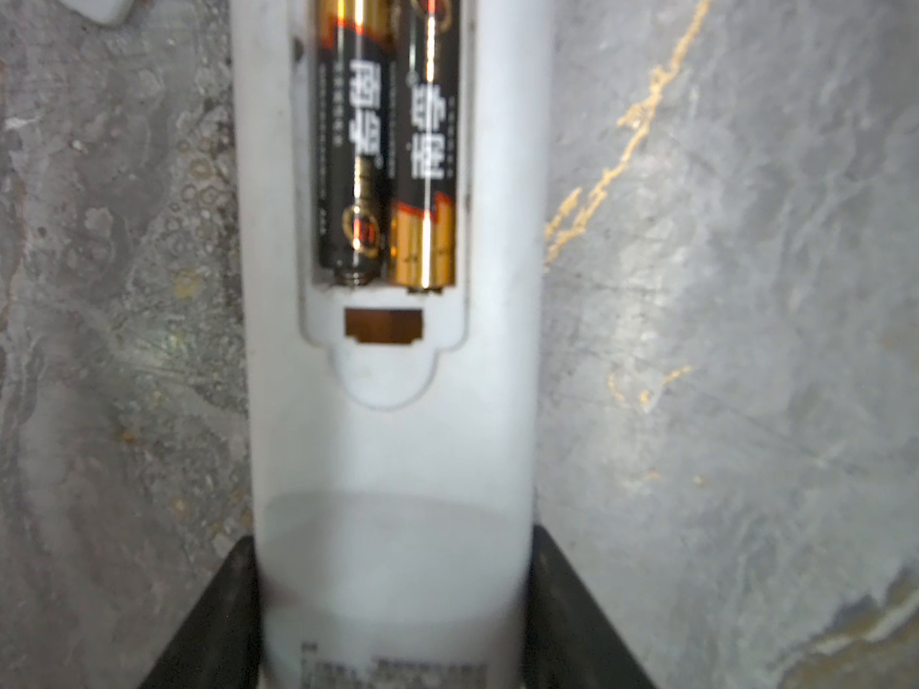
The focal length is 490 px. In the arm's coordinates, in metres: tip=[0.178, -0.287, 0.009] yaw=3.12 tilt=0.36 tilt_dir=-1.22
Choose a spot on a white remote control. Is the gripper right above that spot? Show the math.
White remote control: at (393, 450)
Spot straight below the gripper: (384, 564)
Offset right in the image ≈ 0.003 m
Offset up in the image ≈ 0.029 m
Image right, in the arm's axes = (cos(yaw), sin(yaw)) = (cos(3.12), sin(3.12)) = (-1.000, 0.022)
Image up, in the arm's axes = (-sin(yaw), cos(yaw)) = (-0.022, -1.000)
Move = offset right × image right + offset up × image up = 0.003 × (-1.000, 0.022) + 0.029 × (-0.022, -1.000) = (-0.004, -0.029) m
New position = tip + move = (0.178, -0.287) + (-0.004, -0.029) = (0.174, -0.316) m
Distance to move = √((-0.004)² + (-0.029)²) = 0.029 m
Lined up (within 0.02 m)? 0.029 ≥ 0.02, so no
